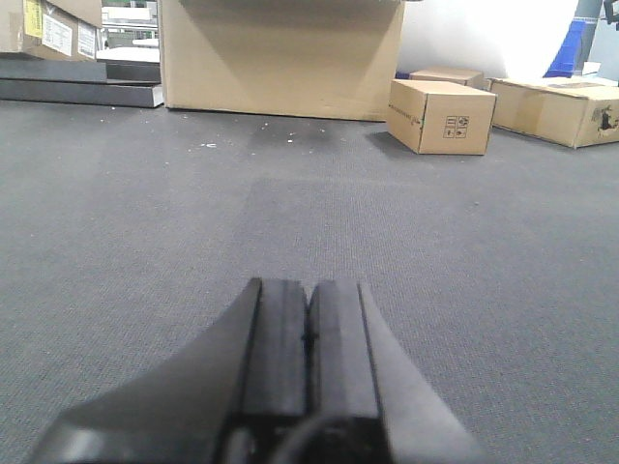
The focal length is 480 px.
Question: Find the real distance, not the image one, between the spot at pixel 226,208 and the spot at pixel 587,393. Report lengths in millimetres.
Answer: That's roughly 353 millimetres.

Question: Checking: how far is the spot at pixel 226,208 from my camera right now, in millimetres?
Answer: I'd estimate 511 millimetres.

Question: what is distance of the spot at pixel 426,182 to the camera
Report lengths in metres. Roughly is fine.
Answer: 0.62 metres from the camera.

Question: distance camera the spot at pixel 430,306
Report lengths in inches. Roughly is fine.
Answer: The camera is 14 inches from the spot at pixel 430,306.

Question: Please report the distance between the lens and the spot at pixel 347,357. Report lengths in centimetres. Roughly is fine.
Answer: About 9 centimetres from the camera.

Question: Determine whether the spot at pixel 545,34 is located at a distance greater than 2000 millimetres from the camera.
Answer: nope

